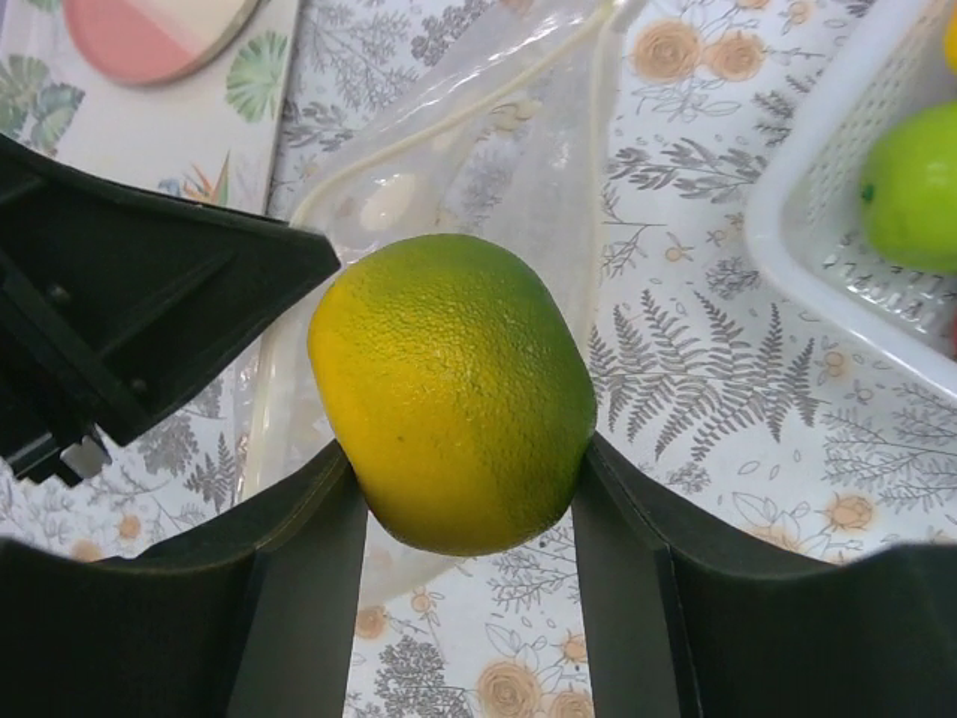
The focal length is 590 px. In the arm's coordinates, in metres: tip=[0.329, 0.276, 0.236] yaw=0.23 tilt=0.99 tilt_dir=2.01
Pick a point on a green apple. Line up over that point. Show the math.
Green apple: at (908, 178)
Where the gripper would land: (473, 441)
Gap right in the picture ~ 0.151 m
Gap up in the picture ~ 0.110 m
Picture right, in the arm's axes = (cos(yaw), sin(yaw)) = (cos(0.23), sin(0.23)) = (0.974, 0.228)
Picture up, in the arm's axes = (-sin(yaw), cos(yaw)) = (-0.228, 0.974)
Move = gap right * picture right + gap up * picture up = 0.151 * (0.974, 0.228) + 0.110 * (-0.228, 0.974) = (0.122, 0.142) m
Target = tip + move = (0.329, 0.276) + (0.122, 0.142) = (0.451, 0.418) m
Length of the move = sqrt(0.122**2 + 0.142**2) = 0.187 m
Already lined up (within 0.02 m)? 0.187 >= 0.02, so no
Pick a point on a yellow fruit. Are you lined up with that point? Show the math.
Yellow fruit: at (453, 380)
Where the gripper would land: (473, 441)
Gap right in the picture ~ 0.009 m (measured parallel to the ground, though from here the point appears left of the landing spot)
Gap up in the picture ~ 0.013 m
Picture right, in the arm's axes = (cos(yaw), sin(yaw)) = (cos(0.23), sin(0.23)) = (0.974, 0.228)
Picture up, in the arm's axes = (-sin(yaw), cos(yaw)) = (-0.228, 0.974)
Move = gap right * picture right + gap up * picture up = 0.009 * (0.974, 0.228) + 0.013 * (-0.228, 0.974) = (0.006, 0.015) m
Target = tip + move = (0.329, 0.276) + (0.006, 0.015) = (0.335, 0.291) m
Length of the move = sqrt(0.006**2 + 0.015**2) = 0.016 m
Lined up (within 0.02 m)? 0.016 < 0.02, so yes
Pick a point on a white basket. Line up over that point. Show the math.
White basket: at (888, 74)
Where the gripper would land: (473, 441)
Gap right in the picture ~ 0.143 m
Gap up in the picture ~ 0.154 m
Picture right, in the arm's axes = (cos(yaw), sin(yaw)) = (cos(0.23), sin(0.23)) = (0.974, 0.228)
Picture up, in the arm's axes = (-sin(yaw), cos(yaw)) = (-0.228, 0.974)
Move = gap right * picture right + gap up * picture up = 0.143 * (0.974, 0.228) + 0.154 * (-0.228, 0.974) = (0.104, 0.183) m
Target = tip + move = (0.329, 0.276) + (0.104, 0.183) = (0.433, 0.459) m
Length of the move = sqrt(0.104**2 + 0.183**2) = 0.210 m
Already lined up (within 0.02 m)? 0.210 >= 0.02, so no
